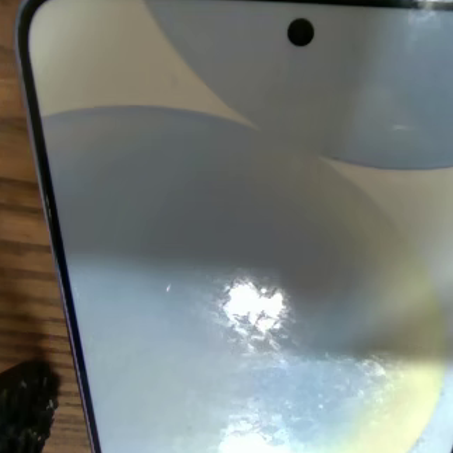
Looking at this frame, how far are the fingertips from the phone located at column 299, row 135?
Around 5.5 cm
